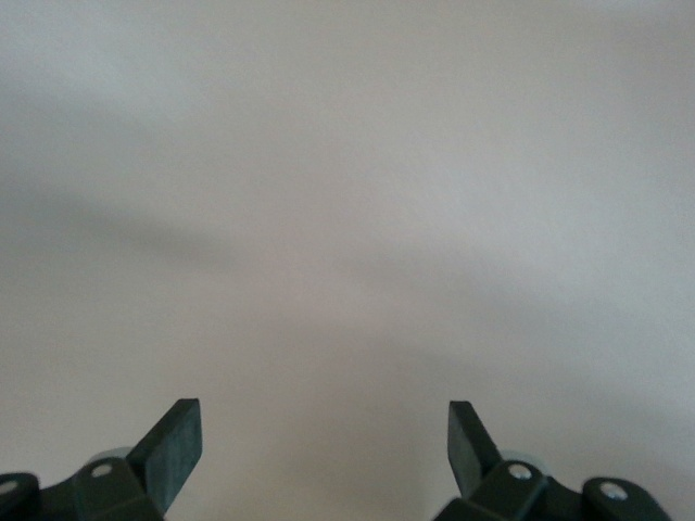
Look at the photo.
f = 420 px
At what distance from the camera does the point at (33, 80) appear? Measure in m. Its depth is about 0.31m.
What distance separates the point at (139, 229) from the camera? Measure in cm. It's 35cm away.
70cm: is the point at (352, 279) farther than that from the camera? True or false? false
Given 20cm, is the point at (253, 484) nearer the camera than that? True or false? false
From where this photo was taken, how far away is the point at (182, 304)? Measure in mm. I'd estimate 368mm.
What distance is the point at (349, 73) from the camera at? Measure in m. That's 0.34m.
